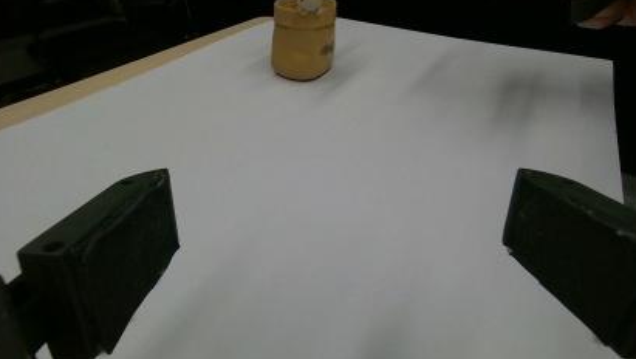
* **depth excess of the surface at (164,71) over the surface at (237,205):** 17.9 cm
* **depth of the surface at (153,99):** 36.3 cm
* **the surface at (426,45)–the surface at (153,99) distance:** 39.3 cm
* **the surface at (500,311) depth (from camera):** 18.3 cm
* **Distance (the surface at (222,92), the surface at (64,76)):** 93.1 cm
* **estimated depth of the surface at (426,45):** 51.2 cm
